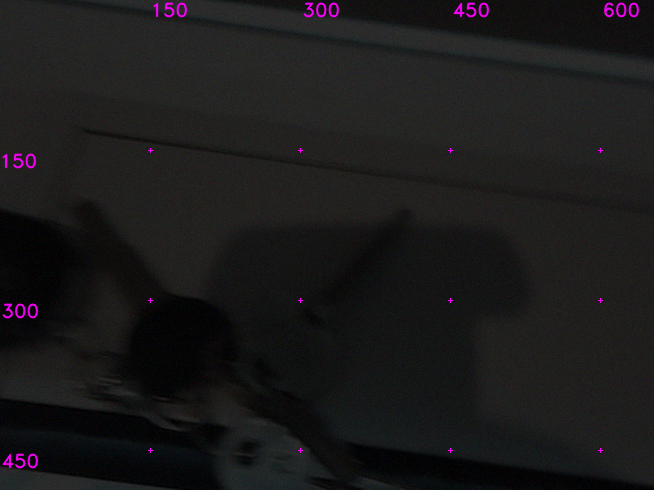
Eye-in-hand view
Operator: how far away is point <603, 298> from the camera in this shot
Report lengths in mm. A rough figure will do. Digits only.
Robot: 197
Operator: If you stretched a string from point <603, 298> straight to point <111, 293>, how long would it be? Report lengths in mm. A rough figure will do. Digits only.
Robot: 138
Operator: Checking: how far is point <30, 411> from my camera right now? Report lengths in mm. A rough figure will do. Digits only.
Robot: 170
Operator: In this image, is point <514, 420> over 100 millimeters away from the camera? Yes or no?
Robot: yes
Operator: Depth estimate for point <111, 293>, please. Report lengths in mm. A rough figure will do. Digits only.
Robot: 184
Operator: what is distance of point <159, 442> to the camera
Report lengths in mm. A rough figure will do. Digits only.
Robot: 170
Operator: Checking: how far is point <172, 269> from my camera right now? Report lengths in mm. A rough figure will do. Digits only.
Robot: 188
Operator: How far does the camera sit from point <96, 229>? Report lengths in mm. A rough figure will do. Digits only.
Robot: 190
